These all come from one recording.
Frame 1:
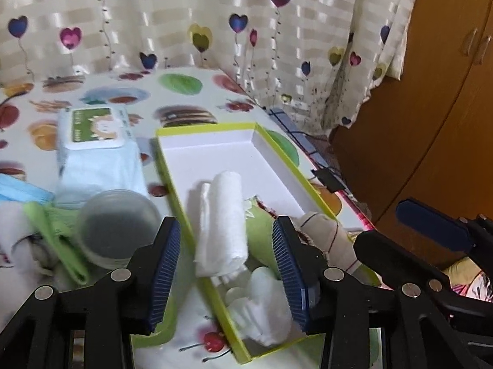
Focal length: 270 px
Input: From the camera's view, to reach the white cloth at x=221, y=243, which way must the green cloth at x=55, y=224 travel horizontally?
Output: Right.
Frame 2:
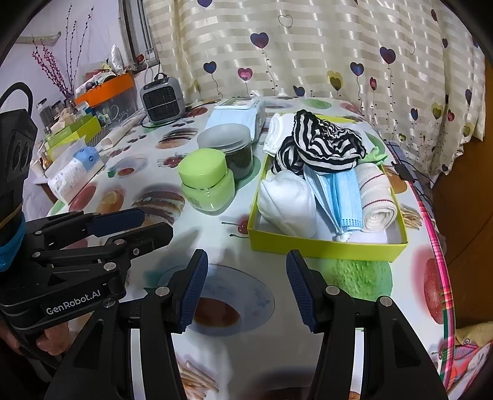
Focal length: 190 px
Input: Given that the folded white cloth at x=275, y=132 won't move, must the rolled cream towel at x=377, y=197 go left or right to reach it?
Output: Left.
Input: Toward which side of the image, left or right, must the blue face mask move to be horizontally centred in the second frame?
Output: Left.
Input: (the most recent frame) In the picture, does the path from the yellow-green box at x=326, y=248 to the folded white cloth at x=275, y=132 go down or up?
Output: Up.
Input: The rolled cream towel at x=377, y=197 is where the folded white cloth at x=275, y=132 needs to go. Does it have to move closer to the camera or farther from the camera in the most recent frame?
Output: Closer.
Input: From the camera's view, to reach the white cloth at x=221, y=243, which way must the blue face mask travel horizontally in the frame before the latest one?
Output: Right.
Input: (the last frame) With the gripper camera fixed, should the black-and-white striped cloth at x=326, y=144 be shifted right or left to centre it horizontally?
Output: Left.
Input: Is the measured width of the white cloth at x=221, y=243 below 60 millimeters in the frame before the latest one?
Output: Yes.
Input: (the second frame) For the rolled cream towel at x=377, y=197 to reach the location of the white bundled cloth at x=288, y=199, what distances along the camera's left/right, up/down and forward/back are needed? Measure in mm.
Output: 88 millimeters to the left, then 3 millimeters down, then 6 millimeters forward.
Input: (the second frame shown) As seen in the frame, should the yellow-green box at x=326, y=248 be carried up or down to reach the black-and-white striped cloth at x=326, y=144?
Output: Up.
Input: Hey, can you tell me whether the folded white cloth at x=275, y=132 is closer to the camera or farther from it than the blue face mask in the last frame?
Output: Farther.
